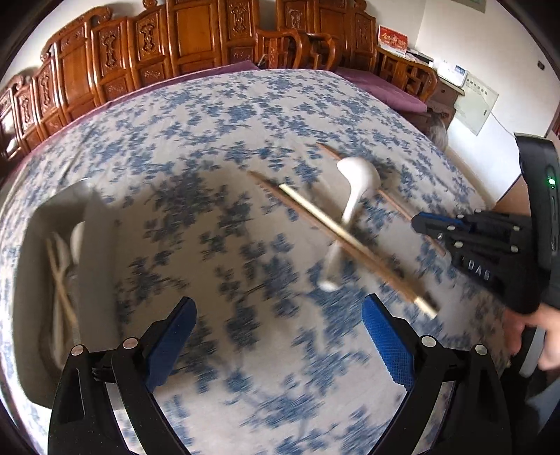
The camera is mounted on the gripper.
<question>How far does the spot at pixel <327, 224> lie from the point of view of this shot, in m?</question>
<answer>0.194 metres</answer>
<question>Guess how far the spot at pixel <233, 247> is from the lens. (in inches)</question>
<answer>7.1 inches</answer>
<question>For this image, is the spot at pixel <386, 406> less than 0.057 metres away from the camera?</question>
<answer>no</answer>
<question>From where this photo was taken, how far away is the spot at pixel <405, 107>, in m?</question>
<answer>0.740 metres</answer>
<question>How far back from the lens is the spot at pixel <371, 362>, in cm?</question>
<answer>13.5 centimetres</answer>
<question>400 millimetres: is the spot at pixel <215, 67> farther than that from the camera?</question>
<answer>yes</answer>
